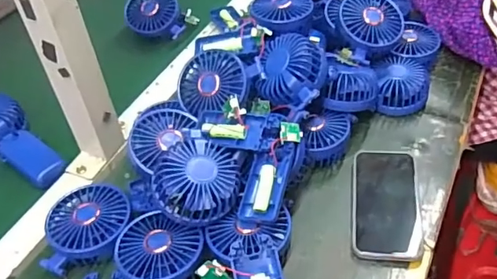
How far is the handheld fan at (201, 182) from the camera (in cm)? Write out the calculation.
Endpoints: (151, 182), (241, 182)
True size ~ 9.2 cm
Apparent size = 241 - 151 = 90 px
Focal length ~ 500 px
Distance from the camera = focal length * true size / apparent size = 500 * 9.2 / 90 = 51.1 cm
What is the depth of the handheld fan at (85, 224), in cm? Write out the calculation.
Endpoints: (41, 266), (123, 192)
True size ~ 12.0 cm
Apparent size = sqrt((123 - 41)**2 + (266 - 192)**2) = 110 px
Distance from the camera = focal length * true size / apparent size = 500 * 12.0 / 110 = 54.5 cm
